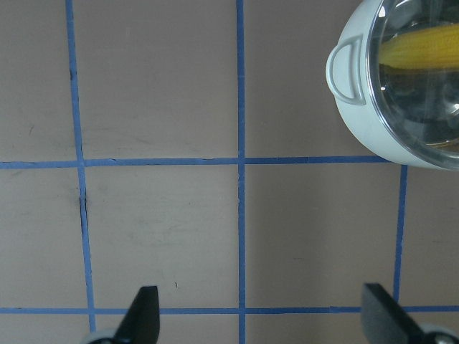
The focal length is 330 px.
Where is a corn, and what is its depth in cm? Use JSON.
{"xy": [431, 48], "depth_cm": 37.9}
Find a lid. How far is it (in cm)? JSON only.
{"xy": [413, 43], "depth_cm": 38.2}
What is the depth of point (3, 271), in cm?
52.0
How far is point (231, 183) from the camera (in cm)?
49.5
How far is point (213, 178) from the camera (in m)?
0.494
